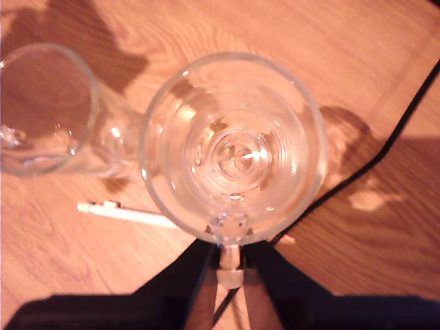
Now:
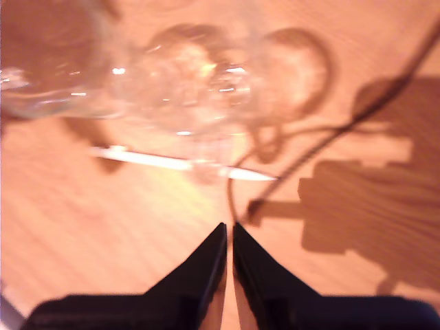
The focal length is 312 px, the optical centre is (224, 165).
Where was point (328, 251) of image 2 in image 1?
hidden
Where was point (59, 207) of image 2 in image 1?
[44, 266]
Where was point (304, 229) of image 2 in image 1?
hidden
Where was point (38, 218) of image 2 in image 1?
[21, 276]
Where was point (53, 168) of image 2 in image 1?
[41, 225]
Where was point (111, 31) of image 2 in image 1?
[109, 93]
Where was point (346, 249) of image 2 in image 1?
hidden
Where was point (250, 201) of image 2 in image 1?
hidden
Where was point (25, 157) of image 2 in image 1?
[14, 212]
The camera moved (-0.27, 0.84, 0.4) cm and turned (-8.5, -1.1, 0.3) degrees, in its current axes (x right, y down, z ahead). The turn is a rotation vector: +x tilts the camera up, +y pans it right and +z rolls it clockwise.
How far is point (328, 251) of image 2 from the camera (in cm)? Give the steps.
In image 1: hidden, so can't triangulate
Depth by eye ≈ 22.7 cm
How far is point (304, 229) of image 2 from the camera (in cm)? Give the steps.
In image 1: hidden, so can't triangulate
Depth by eye ≈ 23.0 cm
